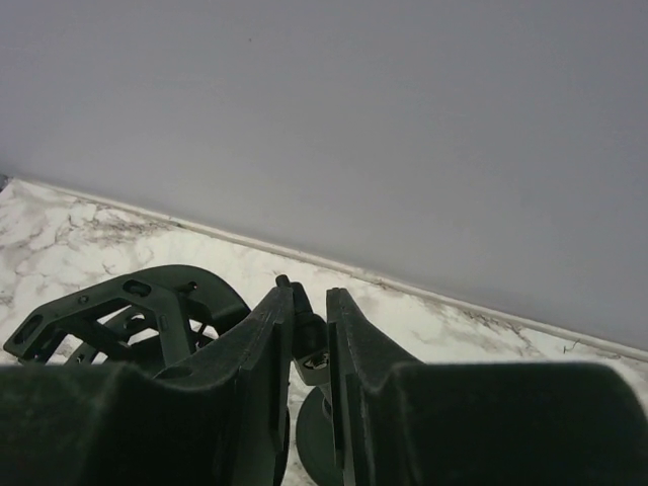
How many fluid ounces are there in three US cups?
There are 24 US fluid ounces in three US cups.

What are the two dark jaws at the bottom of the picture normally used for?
Gripping and picking up objects

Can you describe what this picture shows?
A dark two-fingered gripper reaches towards a black object on a white, grey-veined marble-look surface, with a black frame with slots and holes to the left and a plain grey wall behind.

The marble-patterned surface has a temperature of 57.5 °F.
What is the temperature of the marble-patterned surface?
57.5 °F

How do the spot near column 310, row 343 and point column 622, row 49 compare, which is closer to the camera?
The spot near column 310, row 343

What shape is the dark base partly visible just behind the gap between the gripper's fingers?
Round, like a disc

